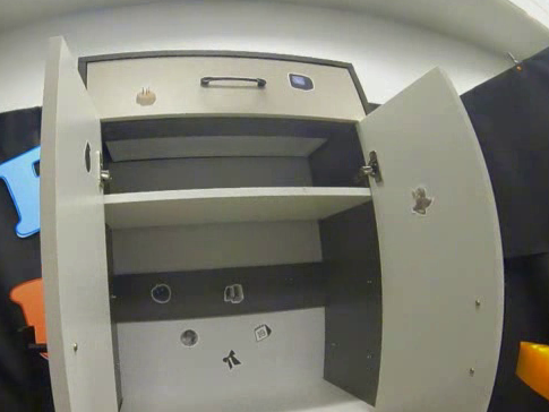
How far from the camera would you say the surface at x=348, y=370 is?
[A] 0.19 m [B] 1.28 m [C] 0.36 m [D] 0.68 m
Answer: D
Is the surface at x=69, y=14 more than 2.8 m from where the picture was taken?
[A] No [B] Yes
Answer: A
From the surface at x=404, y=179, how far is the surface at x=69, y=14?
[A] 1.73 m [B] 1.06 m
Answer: A
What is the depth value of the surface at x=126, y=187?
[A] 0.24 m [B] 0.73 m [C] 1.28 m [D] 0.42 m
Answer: B
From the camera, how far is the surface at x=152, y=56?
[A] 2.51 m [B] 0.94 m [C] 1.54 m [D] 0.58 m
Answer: D
